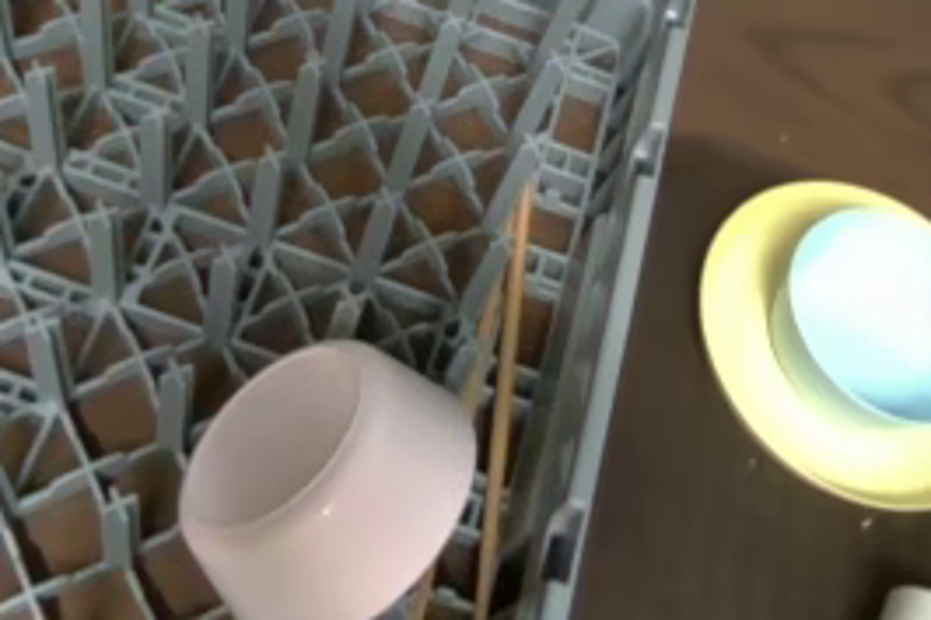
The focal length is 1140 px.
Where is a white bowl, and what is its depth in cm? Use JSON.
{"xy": [327, 485], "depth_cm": 39.4}
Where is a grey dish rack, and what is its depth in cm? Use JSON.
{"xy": [64, 103], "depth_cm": 57.8}
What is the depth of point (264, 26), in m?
0.636
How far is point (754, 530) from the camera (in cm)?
54.6
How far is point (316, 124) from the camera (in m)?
0.610
